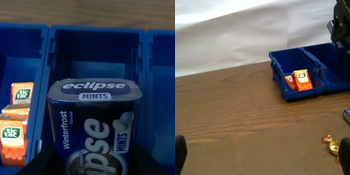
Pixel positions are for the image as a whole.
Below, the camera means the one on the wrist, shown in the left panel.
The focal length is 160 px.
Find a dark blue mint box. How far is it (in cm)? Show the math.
Pixel: (95, 121)
Edge pixels: (51, 126), (135, 126)
Span in pixels = 135 - 51 = 84 px
True span ~ 3.5 cm
Distance from the camera = focal length * true span / span in pixels = 160 * 3.5 / 84 = 6.7 cm
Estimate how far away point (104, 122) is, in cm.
6.3
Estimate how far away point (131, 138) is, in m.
0.067
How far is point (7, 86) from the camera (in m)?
0.229
